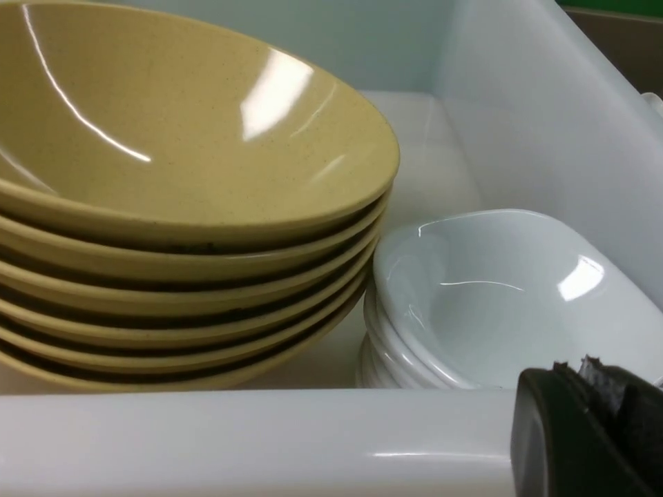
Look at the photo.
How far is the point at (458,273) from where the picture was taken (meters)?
about 0.321 metres

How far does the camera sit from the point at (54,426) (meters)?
about 0.168 metres

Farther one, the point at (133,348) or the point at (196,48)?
the point at (196,48)

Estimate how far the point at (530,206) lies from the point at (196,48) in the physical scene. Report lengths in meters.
about 0.249 metres

